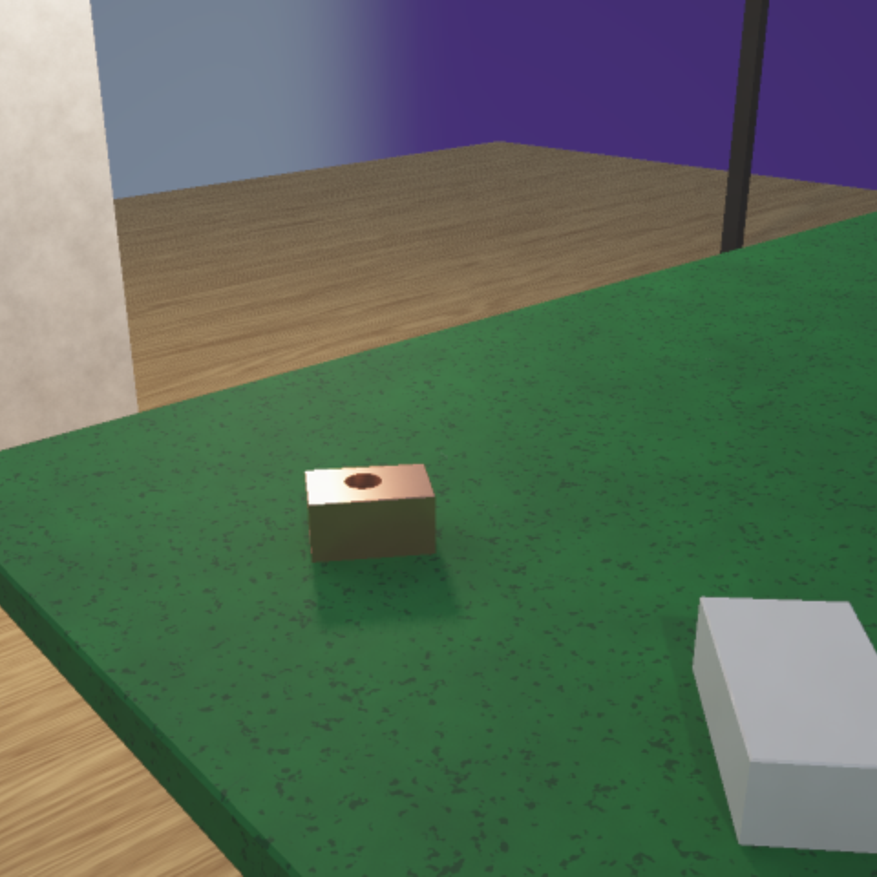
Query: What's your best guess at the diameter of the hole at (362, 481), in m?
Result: About 0.020m
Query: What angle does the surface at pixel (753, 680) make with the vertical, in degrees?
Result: About 90°
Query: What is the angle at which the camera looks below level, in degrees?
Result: About 23°
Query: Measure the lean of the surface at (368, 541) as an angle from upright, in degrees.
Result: About 0°
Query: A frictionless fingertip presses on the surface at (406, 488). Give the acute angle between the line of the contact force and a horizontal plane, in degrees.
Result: About 89°
